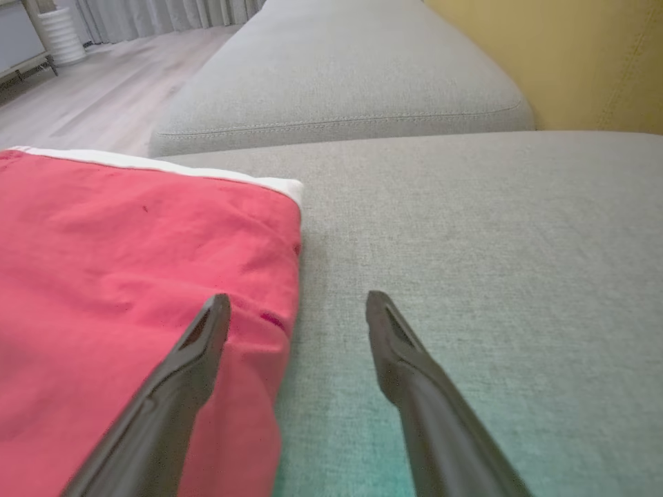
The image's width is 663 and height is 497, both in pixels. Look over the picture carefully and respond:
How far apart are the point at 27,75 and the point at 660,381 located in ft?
11.775

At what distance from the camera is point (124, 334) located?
10.3 cm

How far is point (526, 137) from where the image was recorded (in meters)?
0.331

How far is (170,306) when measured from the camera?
0.113 metres

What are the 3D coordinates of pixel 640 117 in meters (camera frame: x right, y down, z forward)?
(0.345, -0.147, 0.417)

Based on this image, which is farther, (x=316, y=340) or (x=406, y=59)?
(x=406, y=59)

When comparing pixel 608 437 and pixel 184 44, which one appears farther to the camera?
pixel 184 44

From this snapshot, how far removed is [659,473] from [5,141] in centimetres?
219.8

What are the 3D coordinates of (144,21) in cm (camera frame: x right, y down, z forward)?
(-167.2, -205.0, 299.1)

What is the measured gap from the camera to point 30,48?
6.805 ft

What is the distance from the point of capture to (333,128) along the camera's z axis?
0.467 meters

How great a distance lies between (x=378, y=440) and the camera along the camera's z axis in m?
0.120

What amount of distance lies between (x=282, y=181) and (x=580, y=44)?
0.458 metres

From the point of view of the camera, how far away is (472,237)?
0.664ft

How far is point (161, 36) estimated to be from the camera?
9.668 ft

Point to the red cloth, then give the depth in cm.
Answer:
(85, 289), 11.6 cm

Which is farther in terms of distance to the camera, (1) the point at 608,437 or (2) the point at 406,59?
(2) the point at 406,59

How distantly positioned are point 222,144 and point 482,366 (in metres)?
0.439
